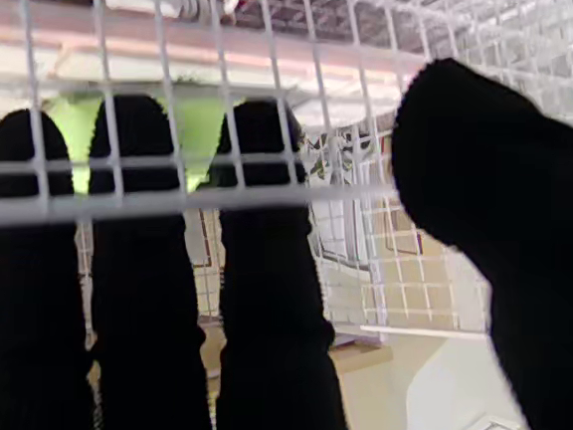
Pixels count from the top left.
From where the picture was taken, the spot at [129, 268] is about 10.7 centimetres away.
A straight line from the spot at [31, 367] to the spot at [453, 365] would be 75.2 centimetres long.
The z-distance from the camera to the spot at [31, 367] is 10.1 centimetres.
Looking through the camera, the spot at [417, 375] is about 73.0 centimetres away.
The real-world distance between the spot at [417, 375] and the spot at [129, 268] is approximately 67.7 centimetres.
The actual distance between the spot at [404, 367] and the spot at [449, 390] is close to 9.3 centimetres.
